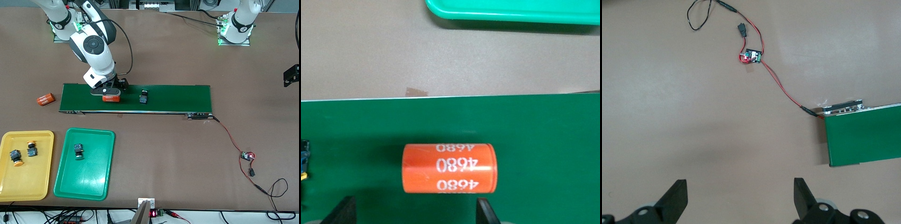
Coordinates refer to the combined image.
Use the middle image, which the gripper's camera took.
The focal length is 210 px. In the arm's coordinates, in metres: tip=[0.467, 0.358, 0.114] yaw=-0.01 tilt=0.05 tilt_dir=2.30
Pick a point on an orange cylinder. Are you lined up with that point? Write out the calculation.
Orange cylinder: at (448, 168)
Spot straight below the gripper: (422, 181)
Gap right in the image ≈ 0.025 m
Gap up in the image ≈ 0.028 m
Image right, in the arm's axes = (cos(yaw), sin(yaw)) = (cos(-0.01), sin(-0.01)) = (1.000, -0.010)
Image up, in the arm's axes = (-sin(yaw), cos(yaw)) = (0.010, 1.000)
Move = gap right × image right + gap up × image up = 0.025 × (1.000, -0.010) + 0.028 × (0.010, 1.000) = (0.025, 0.028) m
Target = tip + move = (0.467, 0.358) + (0.025, 0.028) = (0.492, 0.386) m
Length of the move = √(0.025² + 0.028²) = 0.038 m
Lined up (within 0.02 m)? 0.038 ≥ 0.02, so no
